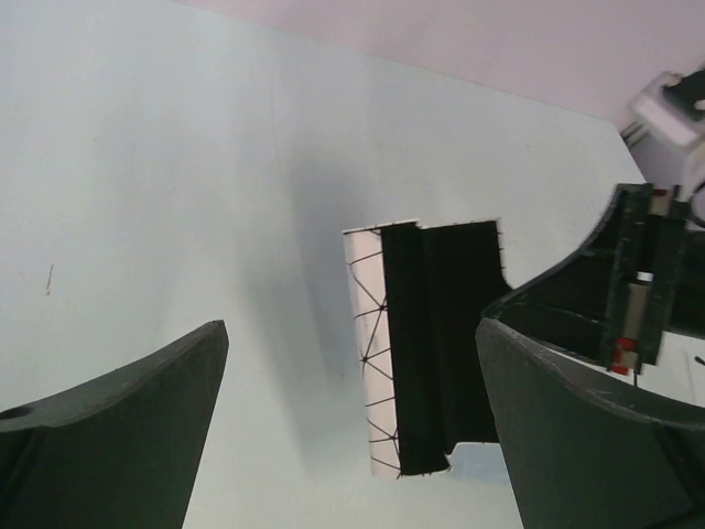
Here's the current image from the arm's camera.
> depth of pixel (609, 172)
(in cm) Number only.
72.6
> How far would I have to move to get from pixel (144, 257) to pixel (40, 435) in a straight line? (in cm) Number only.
32.7
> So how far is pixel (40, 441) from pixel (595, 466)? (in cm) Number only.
9.0
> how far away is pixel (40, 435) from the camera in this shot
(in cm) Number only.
6.1
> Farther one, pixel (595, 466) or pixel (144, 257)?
pixel (144, 257)
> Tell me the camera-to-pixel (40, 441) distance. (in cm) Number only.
6.1
